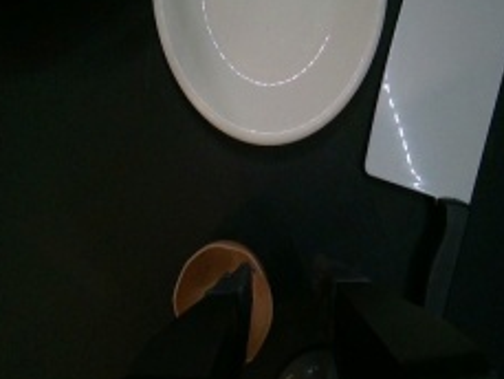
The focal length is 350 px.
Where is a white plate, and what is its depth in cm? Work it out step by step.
Pixel: (271, 42)
Endpoints: (163, 49), (373, 49)
Size in pixels = 373 − 163 = 210 px
Real size ≈ 9.4 cm
Depth = focal length × real size / size in pixels = 350 × 9.4 / 210 = 15.7 cm
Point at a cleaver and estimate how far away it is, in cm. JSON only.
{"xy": [450, 76], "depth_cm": 16.1}
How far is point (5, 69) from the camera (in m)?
0.168
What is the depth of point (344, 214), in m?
0.171
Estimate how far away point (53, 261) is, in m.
0.179
